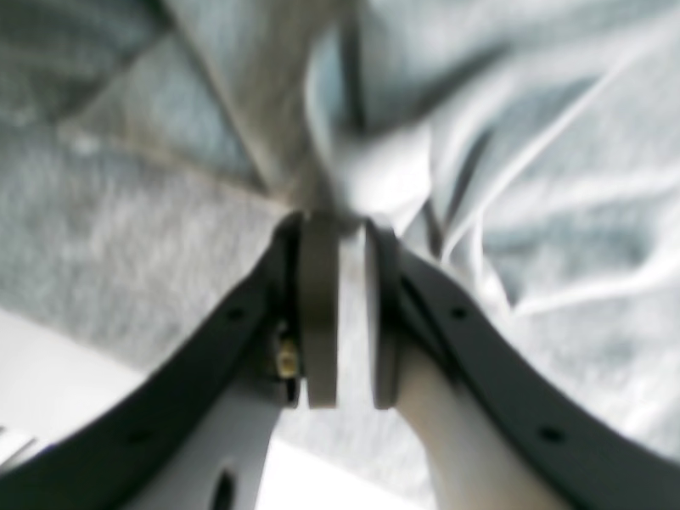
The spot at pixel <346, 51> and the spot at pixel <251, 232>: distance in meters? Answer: 0.056 m
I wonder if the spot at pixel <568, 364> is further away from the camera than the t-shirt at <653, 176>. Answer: Yep
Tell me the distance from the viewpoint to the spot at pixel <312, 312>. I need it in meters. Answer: 0.090 m
